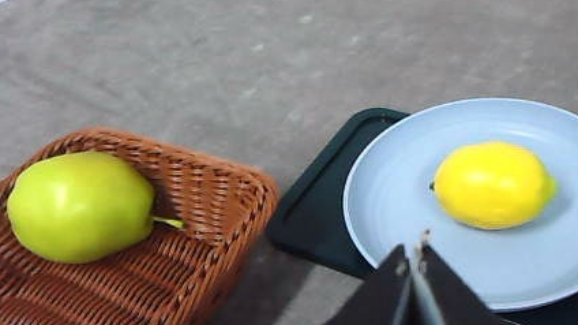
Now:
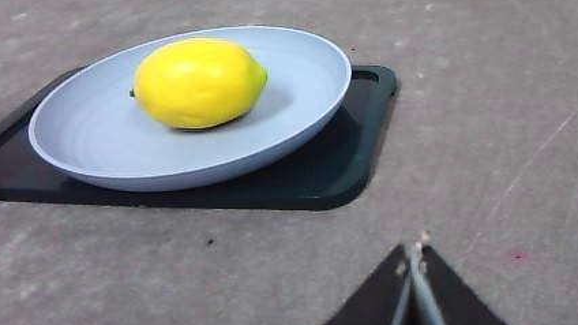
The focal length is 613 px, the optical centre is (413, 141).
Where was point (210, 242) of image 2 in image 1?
out of view
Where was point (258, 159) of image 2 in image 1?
[549, 298]
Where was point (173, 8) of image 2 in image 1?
[442, 32]
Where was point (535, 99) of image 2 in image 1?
out of view
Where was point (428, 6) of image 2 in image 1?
out of view
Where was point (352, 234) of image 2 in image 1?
out of view
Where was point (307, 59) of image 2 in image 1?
out of view
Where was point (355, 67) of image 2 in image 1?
out of view
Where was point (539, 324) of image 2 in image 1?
out of view
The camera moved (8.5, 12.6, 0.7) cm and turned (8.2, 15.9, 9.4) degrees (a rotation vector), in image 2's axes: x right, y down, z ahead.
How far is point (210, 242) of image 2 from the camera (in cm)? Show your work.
Same point in image 1: out of view, so can't triangulate
Depth ≈ 32.6 cm
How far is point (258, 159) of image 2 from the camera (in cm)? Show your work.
Same point in image 1: (549, 298)
Lens distortion: small
Corrected for the turn = (549, 298) rotated by (-8.2, -15.9, -9.4) degrees = (411, 379)
Disparity in y = 379 - 159 = 220 px
Pixels from centre = 379 - 141 = 238 px
Depth = (focal length * move down - pixels from centre * move ahead) / disparity = (613 * 12.6 - 238 * 0.7) / 220 = (7723.8 - 166.6) / 220 = 7557.2 / 220 = 34.4 cm
